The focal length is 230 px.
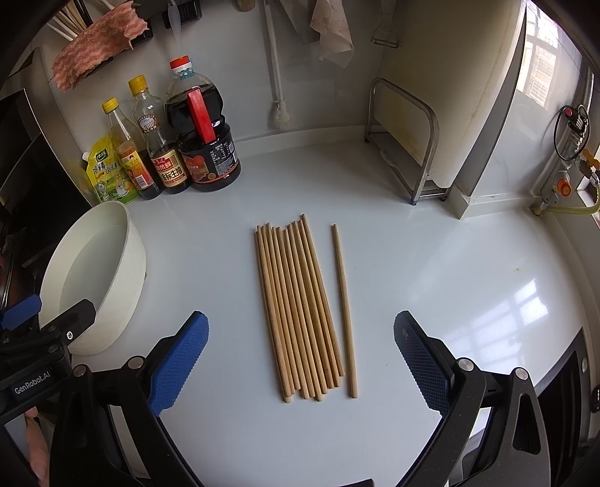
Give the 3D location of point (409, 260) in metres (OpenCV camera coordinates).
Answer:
(0.152, 0.008, 0.301)

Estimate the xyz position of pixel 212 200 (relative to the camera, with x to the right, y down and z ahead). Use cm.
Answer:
(-16.2, -9.9, 39.3)

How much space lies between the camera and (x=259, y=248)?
1.058 ft

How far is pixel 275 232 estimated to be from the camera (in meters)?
0.337

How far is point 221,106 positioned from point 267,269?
0.288 meters

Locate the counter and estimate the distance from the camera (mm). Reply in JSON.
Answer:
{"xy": [450, 281], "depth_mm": 278}

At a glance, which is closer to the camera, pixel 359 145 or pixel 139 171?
pixel 139 171

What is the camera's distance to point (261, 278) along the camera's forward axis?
11.89 inches

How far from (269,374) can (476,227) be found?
40.5 centimetres

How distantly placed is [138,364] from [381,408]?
24.2 centimetres

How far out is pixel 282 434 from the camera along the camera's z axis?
0.194 m

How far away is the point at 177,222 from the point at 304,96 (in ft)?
1.121

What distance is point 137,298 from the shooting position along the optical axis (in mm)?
278

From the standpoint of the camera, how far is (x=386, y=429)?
0.188 metres

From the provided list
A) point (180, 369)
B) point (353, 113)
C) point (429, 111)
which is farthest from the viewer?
point (353, 113)

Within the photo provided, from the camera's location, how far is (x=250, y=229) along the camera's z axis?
0.349m

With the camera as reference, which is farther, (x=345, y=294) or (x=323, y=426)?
(x=345, y=294)

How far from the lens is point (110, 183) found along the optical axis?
38.2cm
